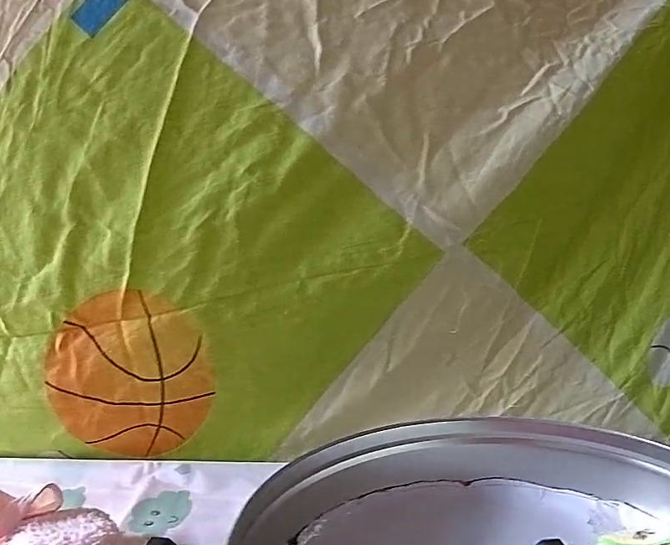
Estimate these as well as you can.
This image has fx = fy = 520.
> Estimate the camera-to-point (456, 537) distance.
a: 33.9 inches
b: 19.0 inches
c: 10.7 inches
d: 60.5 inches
c: 10.7 inches
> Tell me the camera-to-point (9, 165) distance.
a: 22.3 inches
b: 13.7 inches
b: 13.7 inches
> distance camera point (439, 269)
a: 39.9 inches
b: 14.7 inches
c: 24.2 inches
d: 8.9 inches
b: 14.7 inches
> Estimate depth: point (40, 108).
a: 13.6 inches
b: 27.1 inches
a: 13.6 inches
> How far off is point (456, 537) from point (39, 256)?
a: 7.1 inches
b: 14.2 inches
b: 14.2 inches
